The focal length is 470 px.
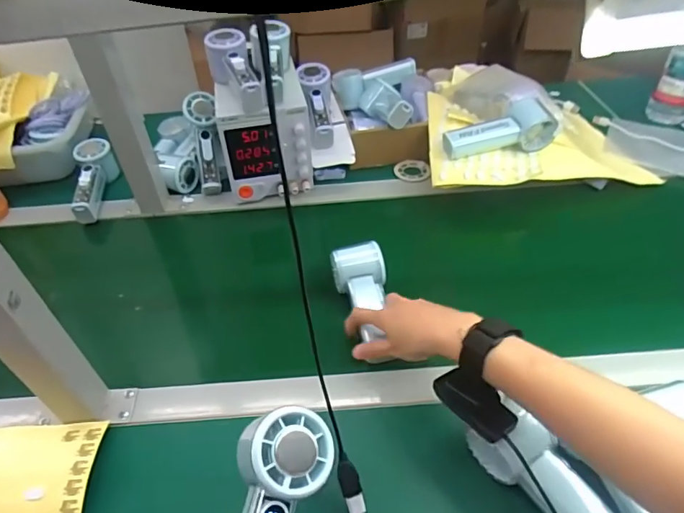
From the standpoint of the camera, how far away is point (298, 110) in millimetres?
645

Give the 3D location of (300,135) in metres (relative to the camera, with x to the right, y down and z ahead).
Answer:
(-0.059, -0.172, 0.659)

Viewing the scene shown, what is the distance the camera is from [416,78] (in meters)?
0.870

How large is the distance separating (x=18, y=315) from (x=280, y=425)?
0.229 meters

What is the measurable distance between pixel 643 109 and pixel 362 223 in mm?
605

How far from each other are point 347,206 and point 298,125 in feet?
0.727

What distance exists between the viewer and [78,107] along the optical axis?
82.8 centimetres

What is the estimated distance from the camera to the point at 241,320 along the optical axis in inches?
34.51

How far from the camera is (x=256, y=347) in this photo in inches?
34.62

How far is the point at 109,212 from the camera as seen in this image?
0.727m

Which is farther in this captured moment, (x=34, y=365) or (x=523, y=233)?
(x=523, y=233)

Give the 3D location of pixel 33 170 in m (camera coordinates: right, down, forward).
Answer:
(-0.511, -0.143, 0.749)

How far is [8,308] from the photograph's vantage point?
0.347m

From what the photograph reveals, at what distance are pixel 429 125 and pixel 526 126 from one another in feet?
0.477

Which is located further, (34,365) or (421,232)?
(421,232)

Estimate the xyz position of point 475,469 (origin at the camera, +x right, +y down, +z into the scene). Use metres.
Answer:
(0.121, 0.195, 0.434)

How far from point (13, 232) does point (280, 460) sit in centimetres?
73.2

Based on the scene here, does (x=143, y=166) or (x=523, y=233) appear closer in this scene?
(x=143, y=166)

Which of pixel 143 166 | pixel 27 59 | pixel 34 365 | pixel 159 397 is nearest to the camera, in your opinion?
pixel 34 365

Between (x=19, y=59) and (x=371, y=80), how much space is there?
0.695m

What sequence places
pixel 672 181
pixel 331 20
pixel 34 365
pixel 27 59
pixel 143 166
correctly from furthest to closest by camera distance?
pixel 331 20, pixel 27 59, pixel 672 181, pixel 143 166, pixel 34 365

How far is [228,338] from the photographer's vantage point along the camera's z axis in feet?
2.899

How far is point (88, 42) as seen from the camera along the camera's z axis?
537 mm
